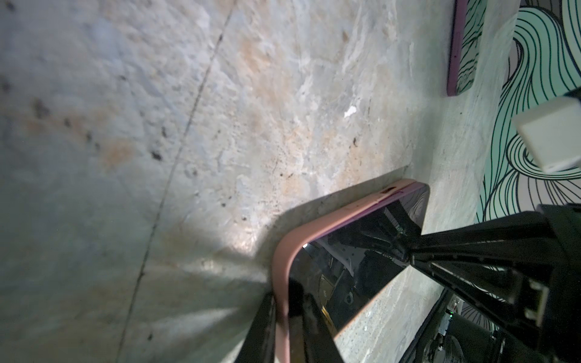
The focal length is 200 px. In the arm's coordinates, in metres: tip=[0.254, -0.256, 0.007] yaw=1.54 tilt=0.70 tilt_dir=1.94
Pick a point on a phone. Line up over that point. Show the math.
Phone: pixel (346, 267)
Where the gripper would land: (284, 304)
Error right in the image ≈ 0.038 m
Error up in the image ≈ 0.006 m
Image right, in the arm's axes = (cos(yaw), sin(yaw)) = (cos(1.54), sin(1.54)) = (0.031, 1.000)
Image up, in the arm's axes = (-sin(yaw), cos(yaw)) = (-1.000, 0.031)
Move = error right × image right + error up × image up = 0.038 × (0.031, 1.000) + 0.006 × (-1.000, 0.031) = (-0.005, 0.038) m
New position = tip + move = (0.254, -0.256) + (-0.005, 0.038) = (0.249, -0.218) m
Distance to move = √((-0.005)² + 0.038²) = 0.038 m
Lined up already (within 0.02 m)? 0.038 ≥ 0.02, so no
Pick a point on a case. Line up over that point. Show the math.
Case: pixel (314, 230)
Where the gripper would land: (284, 304)
Error right in the image ≈ 0.015 m
Error up in the image ≈ 0.031 m
Image right, in the arm's axes = (cos(yaw), sin(yaw)) = (cos(1.54), sin(1.54)) = (0.031, 1.000)
Image up, in the arm's axes = (-sin(yaw), cos(yaw)) = (-1.000, 0.031)
Move = error right × image right + error up × image up = 0.015 × (0.031, 1.000) + 0.031 × (-1.000, 0.031) = (-0.031, 0.016) m
New position = tip + move = (0.254, -0.256) + (-0.031, 0.016) = (0.223, -0.240) m
Distance to move = √((-0.031)² + 0.016²) = 0.035 m
Lined up already (within 0.02 m)? 0.035 ≥ 0.02, so no
